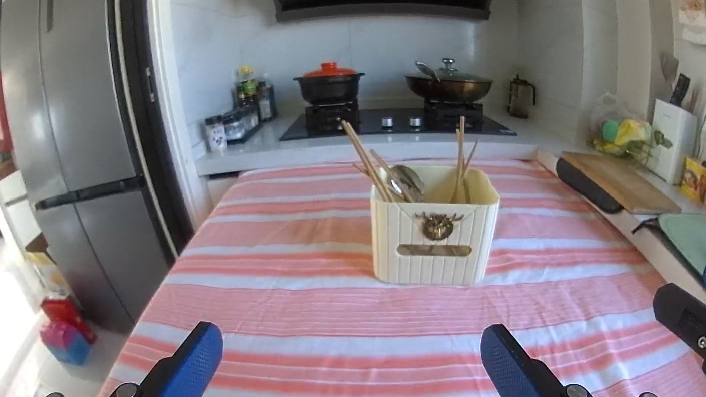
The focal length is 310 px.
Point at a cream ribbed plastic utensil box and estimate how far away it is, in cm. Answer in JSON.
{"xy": [415, 243], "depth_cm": 37.8}
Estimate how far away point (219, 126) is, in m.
0.839
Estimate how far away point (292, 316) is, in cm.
37.9
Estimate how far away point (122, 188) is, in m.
0.807
